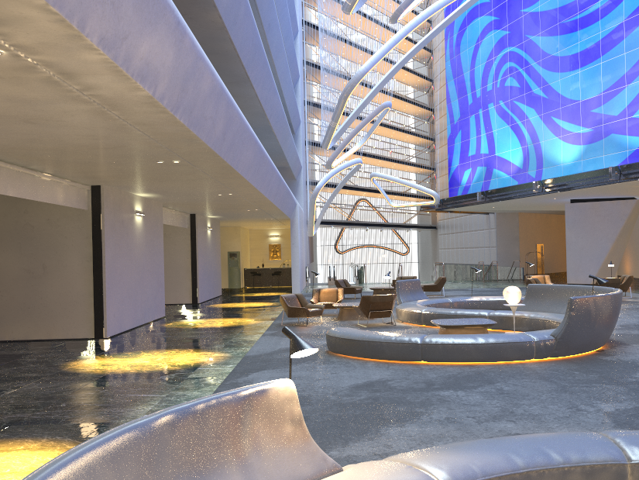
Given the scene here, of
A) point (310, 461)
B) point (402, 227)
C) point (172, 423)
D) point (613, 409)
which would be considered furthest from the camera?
point (402, 227)

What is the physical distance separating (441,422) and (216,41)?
38.3 feet

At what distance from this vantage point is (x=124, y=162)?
12.2 meters

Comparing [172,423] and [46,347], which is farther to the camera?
[46,347]

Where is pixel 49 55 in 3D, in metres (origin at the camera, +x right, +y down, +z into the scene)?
(-2.23, -1.52, 5.78)

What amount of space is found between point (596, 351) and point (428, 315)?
4860mm

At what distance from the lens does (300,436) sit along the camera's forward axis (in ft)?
13.7

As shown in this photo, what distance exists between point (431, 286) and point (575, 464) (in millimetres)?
22129

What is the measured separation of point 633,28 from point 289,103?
48.5ft

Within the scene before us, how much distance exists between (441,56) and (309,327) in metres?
45.7

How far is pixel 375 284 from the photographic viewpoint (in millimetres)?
38884

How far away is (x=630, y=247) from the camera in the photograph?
38.8 m

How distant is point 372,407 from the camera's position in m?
7.76

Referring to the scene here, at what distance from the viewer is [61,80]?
21.7ft

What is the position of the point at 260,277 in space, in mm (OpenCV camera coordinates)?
(-3307, 2099, 38834)

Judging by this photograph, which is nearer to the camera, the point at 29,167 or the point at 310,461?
the point at 310,461

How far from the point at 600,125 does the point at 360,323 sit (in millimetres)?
16751

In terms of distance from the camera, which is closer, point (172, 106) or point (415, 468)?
point (415, 468)

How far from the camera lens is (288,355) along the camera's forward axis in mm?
12014

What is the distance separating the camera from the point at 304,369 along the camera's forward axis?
1049 centimetres

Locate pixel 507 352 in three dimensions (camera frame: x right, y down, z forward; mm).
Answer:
(2880, 1718, 10378)

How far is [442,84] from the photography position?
57.3m

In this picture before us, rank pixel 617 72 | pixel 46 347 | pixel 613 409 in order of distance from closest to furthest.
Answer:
pixel 613 409, pixel 46 347, pixel 617 72
